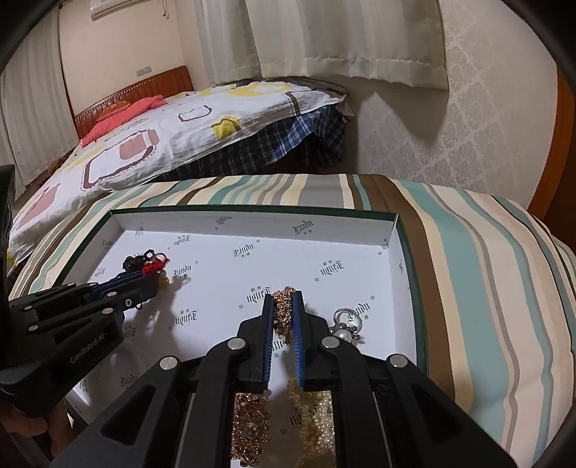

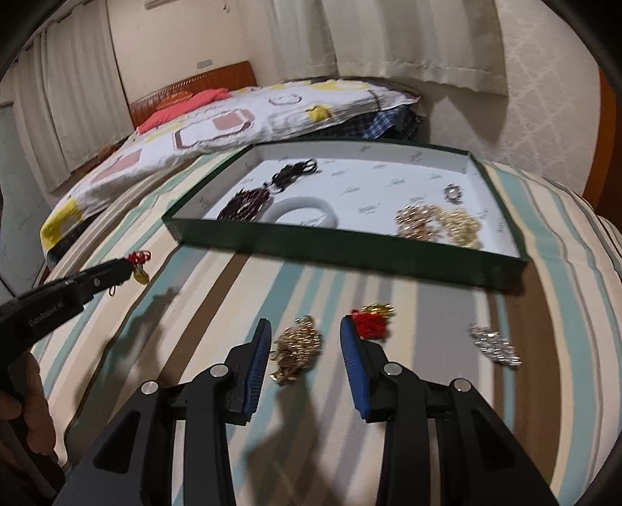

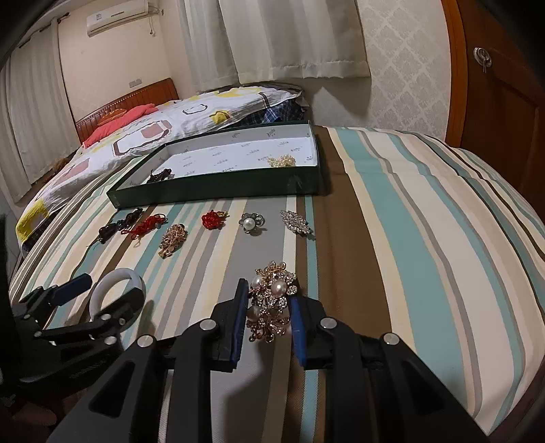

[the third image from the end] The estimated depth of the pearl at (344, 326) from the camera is 12.9 centimeters.
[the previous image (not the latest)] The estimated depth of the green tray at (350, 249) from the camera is 16.1 centimeters.
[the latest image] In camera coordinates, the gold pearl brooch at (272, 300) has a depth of 11.1 centimeters.
